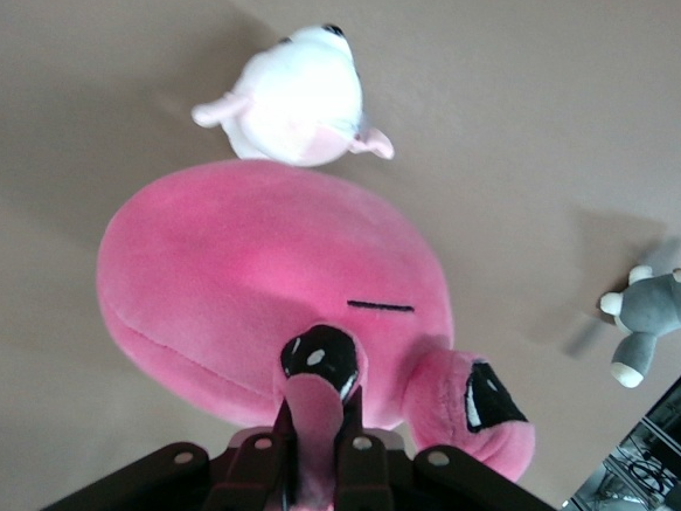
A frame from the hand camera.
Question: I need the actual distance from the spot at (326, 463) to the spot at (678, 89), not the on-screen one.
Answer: 77.7 cm

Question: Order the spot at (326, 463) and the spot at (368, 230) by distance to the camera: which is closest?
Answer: the spot at (326, 463)

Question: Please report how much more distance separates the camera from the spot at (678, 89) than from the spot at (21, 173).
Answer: 20.0 cm

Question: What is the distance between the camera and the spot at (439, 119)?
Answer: 54.8 cm

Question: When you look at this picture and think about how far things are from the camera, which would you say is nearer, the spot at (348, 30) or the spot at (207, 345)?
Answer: the spot at (207, 345)

